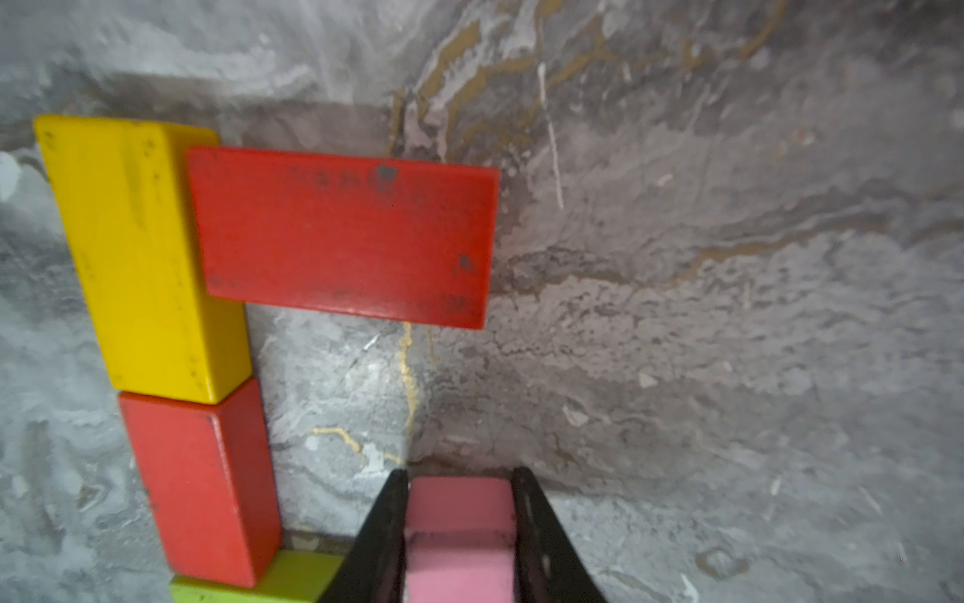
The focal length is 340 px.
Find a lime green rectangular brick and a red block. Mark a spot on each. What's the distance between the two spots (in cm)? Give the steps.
Lime green rectangular brick: at (299, 574), depth ~ 10.9 cm
Red block: at (349, 235), depth ~ 6.6 cm
Gap across the image ~ 10.0 cm
Depth gap = 10.9 - 6.6 = 4.3 cm
Distance = sqrt(gap across the image**2 + depth gap**2) = sqrt(10.0**2 + 4.3**2) = 10.9 cm
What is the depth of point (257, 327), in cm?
9.2
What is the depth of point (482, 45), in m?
0.066
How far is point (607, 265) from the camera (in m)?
0.076
